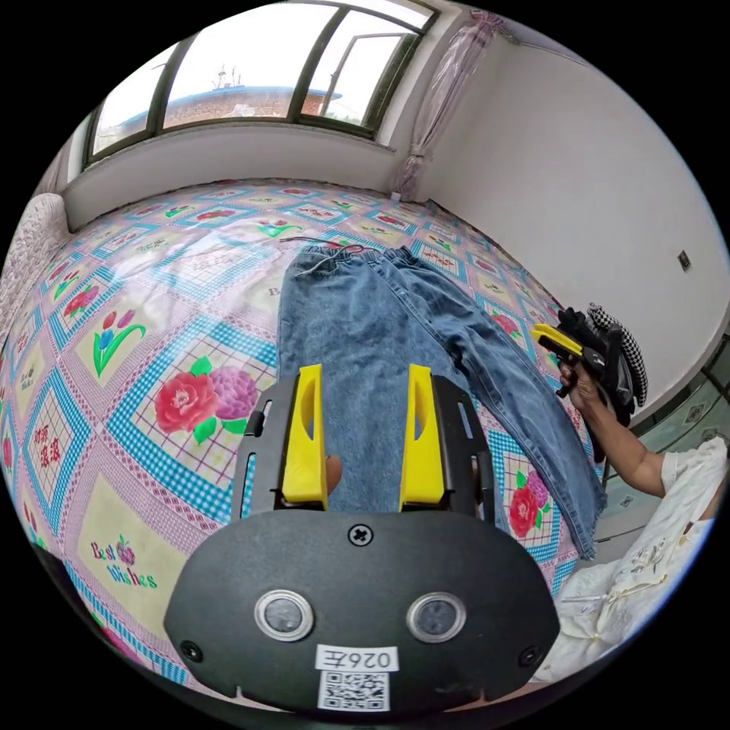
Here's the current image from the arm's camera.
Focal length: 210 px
What's the camera depth reading for the spot at pixel (443,225)? 121.5 cm
please estimate depth for the light blue jeans at pixel (365,319) 37.1 cm
So is the spot at pixel (481,237) further from the camera than 90 cm, would you say? yes
